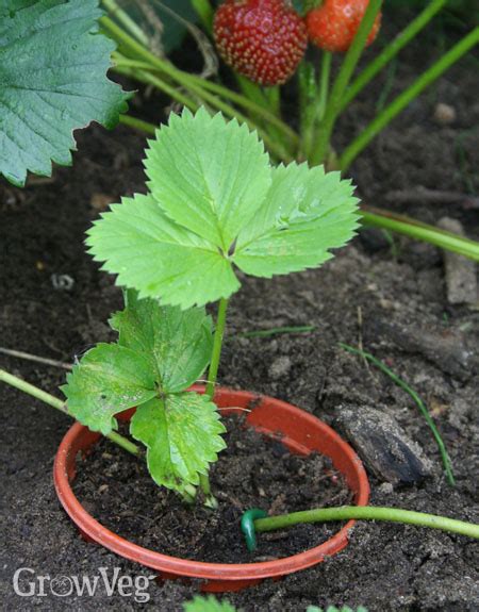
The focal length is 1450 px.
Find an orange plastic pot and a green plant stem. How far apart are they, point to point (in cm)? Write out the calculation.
Orange plastic pot: at (264, 423), depth ≈ 54.0 cm
Green plant stem: at (192, 83), depth ≈ 61.3 cm
Offset in the image plane ≈ 14.1 cm
Depth offset = 61.3 − 54.0 = 7.3 cm
Total distance = √(offset in the image plane² + depth offset²) = √(14.1² + 7.3²) = 15.9 cm
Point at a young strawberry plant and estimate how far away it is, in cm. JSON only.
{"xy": [194, 273], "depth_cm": 44.3}
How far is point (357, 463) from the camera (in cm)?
51.0
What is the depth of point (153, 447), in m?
0.465
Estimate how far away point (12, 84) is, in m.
0.524
